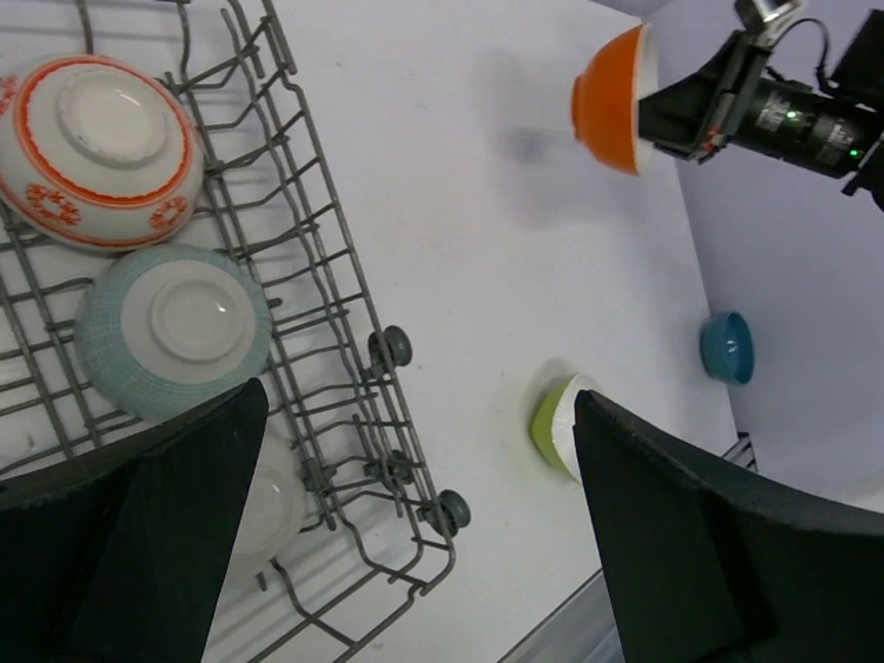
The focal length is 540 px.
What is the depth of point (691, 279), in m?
0.842
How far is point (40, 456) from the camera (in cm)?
29.6
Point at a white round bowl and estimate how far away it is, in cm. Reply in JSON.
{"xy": [100, 148], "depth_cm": 27.1}
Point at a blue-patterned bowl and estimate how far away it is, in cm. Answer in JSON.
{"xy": [173, 323], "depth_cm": 28.8}
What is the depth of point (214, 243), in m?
0.375
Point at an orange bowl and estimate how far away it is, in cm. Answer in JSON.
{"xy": [618, 76], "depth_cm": 41.0}
